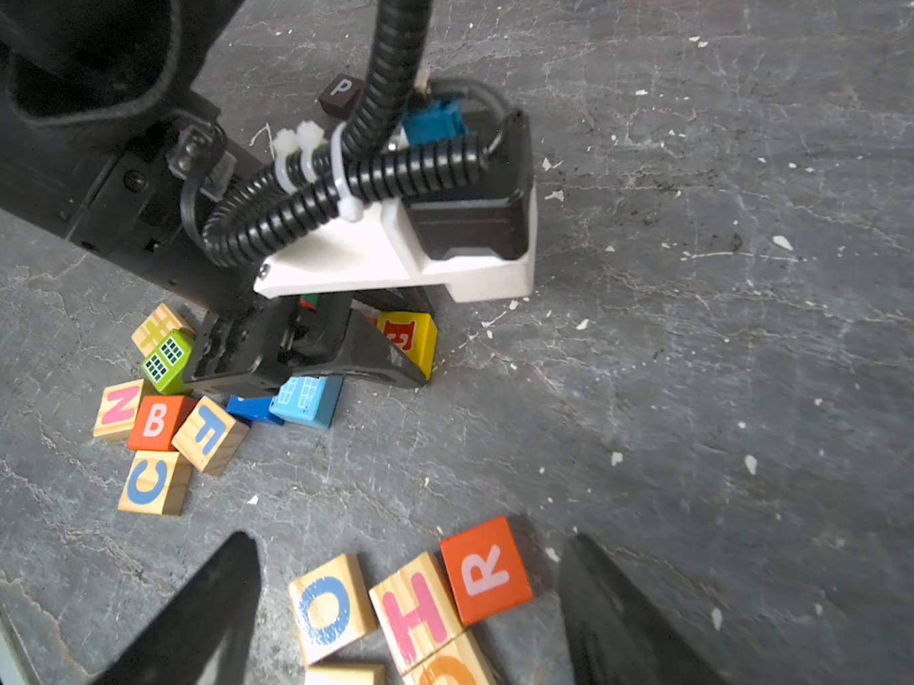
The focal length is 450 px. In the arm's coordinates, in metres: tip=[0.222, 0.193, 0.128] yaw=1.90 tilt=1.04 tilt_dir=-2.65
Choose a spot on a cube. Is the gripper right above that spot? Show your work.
Cube: at (480, 553)
Spot straight below the gripper: (486, 574)
Offset right in the image ≈ -0.002 m
Offset up in the image ≈ 0.007 m
Image right, in the arm's axes = (cos(yaw), sin(yaw)) = (cos(1.90), sin(1.90)) = (-0.323, 0.946)
Image up, in the arm's axes = (-sin(yaw), cos(yaw)) = (-0.946, -0.323)
Move = offset right * image right + offset up * image up = -0.002 * (-0.323, 0.946) + 0.007 * (-0.946, -0.323) = (-0.006, -0.004) m
New position = tip + move = (0.222, 0.193) + (-0.006, -0.004) = (0.216, 0.189) m
Length of the move = sqrt((-0.006)^2 + (-0.004)^2) = 0.007 m
Lined up (within 0.02 m)? 0.007 < 0.02, so yes
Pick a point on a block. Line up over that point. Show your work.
Block: at (328, 595)
Spot straight below the gripper: (486, 574)
Offset right in the image ≈ -0.069 m
Offset up in the image ≈ -0.007 m
Image right, in the arm's axes = (cos(yaw), sin(yaw)) = (cos(1.90), sin(1.90)) = (-0.323, 0.946)
Image up, in the arm's axes = (-sin(yaw), cos(yaw)) = (-0.946, -0.323)
Move = offset right * image right + offset up * image up = -0.069 * (-0.323, 0.946) + (-0.007) * (-0.946, -0.323) = (0.029, -0.063) m
New position = tip + move = (0.222, 0.193) + (0.029, -0.063) = (0.251, 0.130) m
Length of the move = sqrt(0.029^2 + (-0.063)^2) = 0.069 m
Already lined up (within 0.02 m)? 0.069 >= 0.02, so no
